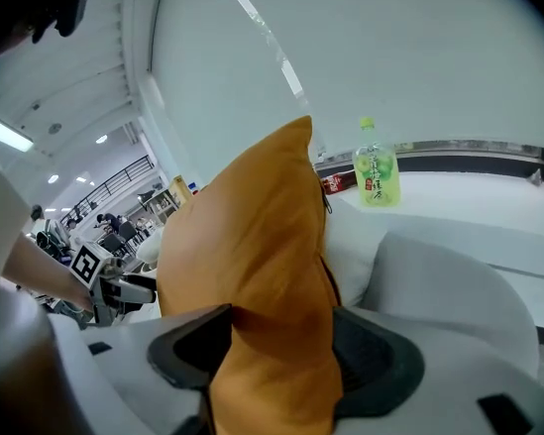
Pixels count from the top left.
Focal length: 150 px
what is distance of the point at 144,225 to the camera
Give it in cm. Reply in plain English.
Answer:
The camera is 351.3 centimeters from the point at 144,225.
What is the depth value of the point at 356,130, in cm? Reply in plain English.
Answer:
Roughly 41.7 centimeters from the viewpoint.
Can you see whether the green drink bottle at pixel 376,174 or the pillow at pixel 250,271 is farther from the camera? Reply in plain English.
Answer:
The green drink bottle is the farther one.
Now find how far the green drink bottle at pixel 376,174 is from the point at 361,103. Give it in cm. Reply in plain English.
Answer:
I get 27.5 centimeters.
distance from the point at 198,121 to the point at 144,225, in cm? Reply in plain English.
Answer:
About 394.5 centimeters.
